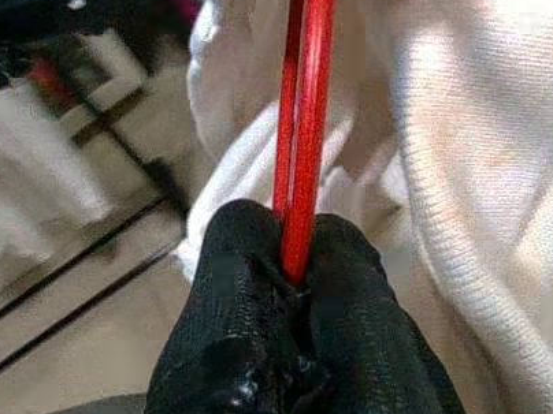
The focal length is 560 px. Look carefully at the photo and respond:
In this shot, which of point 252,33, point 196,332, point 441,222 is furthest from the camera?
point 252,33

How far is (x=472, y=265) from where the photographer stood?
8.3cm

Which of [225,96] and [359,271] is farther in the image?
[225,96]

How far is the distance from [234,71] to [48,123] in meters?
0.845

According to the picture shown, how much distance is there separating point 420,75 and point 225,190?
7.6 cm

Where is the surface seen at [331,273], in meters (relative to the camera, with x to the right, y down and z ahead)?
(0.007, 0.009, 0.075)

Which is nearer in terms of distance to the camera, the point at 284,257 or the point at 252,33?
the point at 284,257

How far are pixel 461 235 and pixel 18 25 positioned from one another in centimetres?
19.1

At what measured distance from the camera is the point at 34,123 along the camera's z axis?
0.852 m

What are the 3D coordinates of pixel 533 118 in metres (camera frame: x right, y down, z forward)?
(0.040, -0.014, 0.090)

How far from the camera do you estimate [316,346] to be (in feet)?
0.221

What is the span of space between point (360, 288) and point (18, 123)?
0.871m

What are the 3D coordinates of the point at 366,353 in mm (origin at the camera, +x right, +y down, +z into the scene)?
(10, 16, 64)

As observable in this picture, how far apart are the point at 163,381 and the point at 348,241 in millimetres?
33

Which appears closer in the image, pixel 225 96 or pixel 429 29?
pixel 429 29

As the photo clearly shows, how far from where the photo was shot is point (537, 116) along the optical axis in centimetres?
8.9

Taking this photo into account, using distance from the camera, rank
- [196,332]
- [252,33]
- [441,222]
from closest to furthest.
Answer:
[196,332] → [441,222] → [252,33]

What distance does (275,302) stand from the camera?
0.231 feet

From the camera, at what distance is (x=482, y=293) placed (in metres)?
0.081

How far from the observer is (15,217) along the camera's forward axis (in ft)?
3.220

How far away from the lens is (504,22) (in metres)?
0.084

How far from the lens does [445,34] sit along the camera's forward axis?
0.088 meters
